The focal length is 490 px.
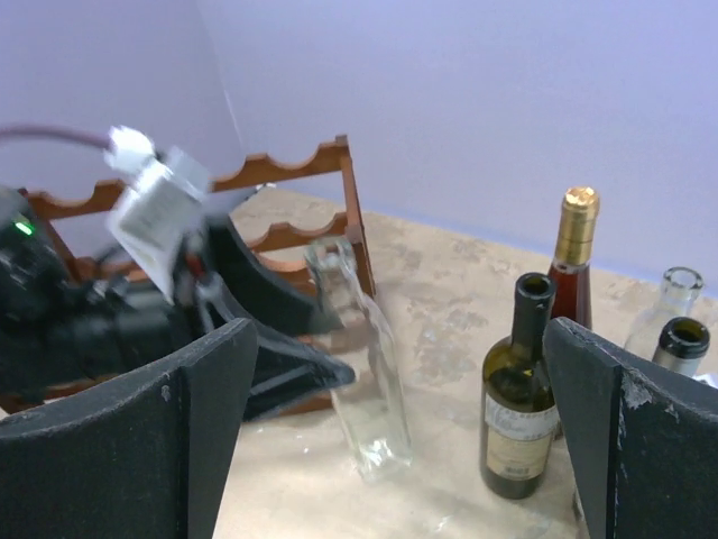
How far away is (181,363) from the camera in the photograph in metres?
0.11

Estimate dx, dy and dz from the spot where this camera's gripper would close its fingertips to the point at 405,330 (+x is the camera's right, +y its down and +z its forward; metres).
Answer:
(0.058, 0.073, 0.574)

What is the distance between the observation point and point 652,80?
56.6 centimetres

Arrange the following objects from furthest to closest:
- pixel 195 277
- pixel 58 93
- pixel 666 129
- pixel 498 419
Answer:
pixel 58 93 > pixel 666 129 > pixel 498 419 > pixel 195 277

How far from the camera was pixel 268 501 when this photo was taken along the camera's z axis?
564mm

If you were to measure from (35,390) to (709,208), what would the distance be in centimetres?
74.7

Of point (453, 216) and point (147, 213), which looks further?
point (453, 216)

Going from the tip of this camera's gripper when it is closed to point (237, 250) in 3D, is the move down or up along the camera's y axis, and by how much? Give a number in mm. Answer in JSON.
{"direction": "up", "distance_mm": 30}

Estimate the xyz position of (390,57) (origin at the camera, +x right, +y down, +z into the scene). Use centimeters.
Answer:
(5.1, -32.8, 75.8)

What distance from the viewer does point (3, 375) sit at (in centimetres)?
29.2

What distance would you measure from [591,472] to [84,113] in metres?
0.90

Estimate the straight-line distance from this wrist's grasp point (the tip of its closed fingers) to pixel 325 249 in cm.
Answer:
16.5

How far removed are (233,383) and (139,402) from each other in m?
0.04

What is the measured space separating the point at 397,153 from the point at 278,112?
0.27m

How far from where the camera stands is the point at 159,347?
11.53 inches

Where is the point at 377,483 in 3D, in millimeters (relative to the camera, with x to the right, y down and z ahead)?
(22, 246, 556)

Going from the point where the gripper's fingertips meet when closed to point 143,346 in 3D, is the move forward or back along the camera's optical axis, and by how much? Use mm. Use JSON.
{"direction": "forward", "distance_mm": 143}

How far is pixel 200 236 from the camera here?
1.015 feet

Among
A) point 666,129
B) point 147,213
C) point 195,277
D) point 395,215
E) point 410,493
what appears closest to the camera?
point 147,213

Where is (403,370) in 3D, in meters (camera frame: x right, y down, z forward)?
(0.062, 0.139, 0.671)

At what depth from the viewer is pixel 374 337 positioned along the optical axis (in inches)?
13.02

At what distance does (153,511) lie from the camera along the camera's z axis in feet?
0.30

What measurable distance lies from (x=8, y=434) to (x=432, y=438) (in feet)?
1.87

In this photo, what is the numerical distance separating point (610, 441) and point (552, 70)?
64.3 centimetres

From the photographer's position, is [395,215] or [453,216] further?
[395,215]

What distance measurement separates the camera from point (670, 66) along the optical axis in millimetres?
547
